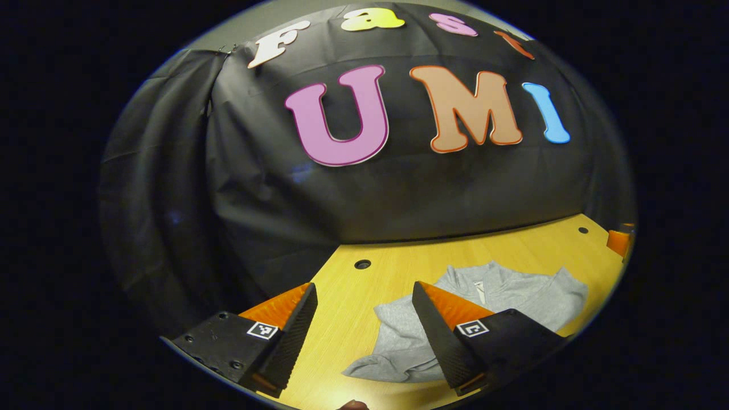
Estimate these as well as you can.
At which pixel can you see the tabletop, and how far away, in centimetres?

(353, 329), 29.1 cm

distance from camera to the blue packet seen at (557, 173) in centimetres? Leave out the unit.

Blue packet not visible.

